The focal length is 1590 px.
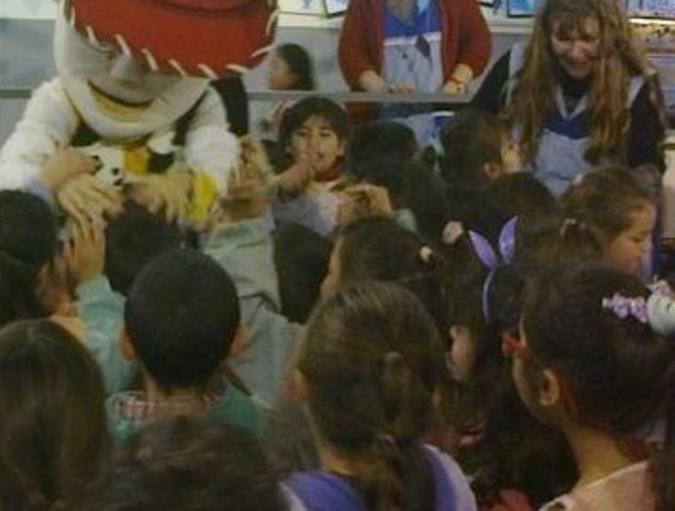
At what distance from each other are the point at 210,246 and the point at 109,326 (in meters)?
0.33

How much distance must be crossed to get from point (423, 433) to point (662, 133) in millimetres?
1809

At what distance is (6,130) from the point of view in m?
5.93

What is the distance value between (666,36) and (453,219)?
383cm

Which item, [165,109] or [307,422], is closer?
[307,422]

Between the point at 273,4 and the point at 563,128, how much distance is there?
1012 mm

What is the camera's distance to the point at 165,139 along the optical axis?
109 inches

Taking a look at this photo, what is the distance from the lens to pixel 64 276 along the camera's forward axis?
254 centimetres

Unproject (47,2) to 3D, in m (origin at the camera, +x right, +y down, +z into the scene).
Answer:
(-1.17, -1.02, 6.34)

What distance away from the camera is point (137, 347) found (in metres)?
2.14

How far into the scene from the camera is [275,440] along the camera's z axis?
212cm

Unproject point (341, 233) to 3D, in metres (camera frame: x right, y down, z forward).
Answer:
(0.01, -0.04, 2.65)

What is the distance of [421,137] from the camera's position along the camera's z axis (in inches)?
172

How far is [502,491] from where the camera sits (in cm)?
217

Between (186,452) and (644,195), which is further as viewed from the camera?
(644,195)

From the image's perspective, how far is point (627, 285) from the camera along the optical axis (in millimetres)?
2012

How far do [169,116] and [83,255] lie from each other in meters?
0.32

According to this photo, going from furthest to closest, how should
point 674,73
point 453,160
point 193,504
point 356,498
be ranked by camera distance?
point 674,73 → point 453,160 → point 356,498 → point 193,504

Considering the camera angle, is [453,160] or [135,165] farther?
[453,160]

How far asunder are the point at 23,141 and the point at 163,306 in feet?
2.27

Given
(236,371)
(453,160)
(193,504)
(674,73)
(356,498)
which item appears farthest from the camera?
(674,73)

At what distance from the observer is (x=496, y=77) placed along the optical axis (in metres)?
3.74

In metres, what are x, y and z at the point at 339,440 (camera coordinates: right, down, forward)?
(0.00, 0.21, 1.83)
